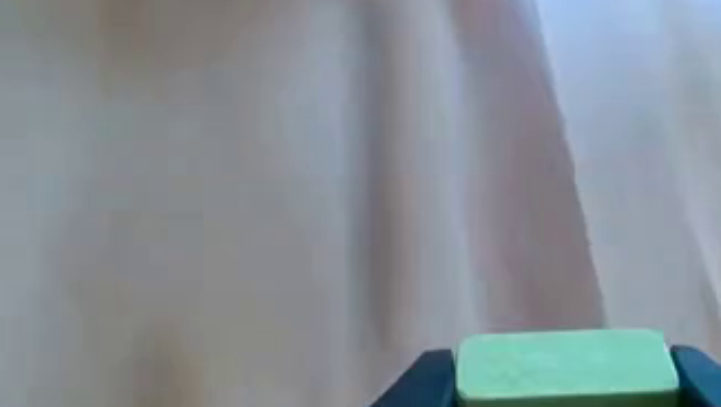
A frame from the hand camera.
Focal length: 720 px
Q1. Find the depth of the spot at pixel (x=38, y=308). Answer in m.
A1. approx. 0.267 m

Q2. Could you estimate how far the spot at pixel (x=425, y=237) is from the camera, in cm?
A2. approx. 27.3 cm

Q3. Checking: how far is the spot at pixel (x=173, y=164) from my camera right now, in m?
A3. approx. 0.302 m

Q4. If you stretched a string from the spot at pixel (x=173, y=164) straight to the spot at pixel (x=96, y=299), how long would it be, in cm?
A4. approx. 6.2 cm

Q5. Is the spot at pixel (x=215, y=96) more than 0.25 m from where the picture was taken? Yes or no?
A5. yes

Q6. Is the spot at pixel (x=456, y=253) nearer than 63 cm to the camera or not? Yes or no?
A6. yes

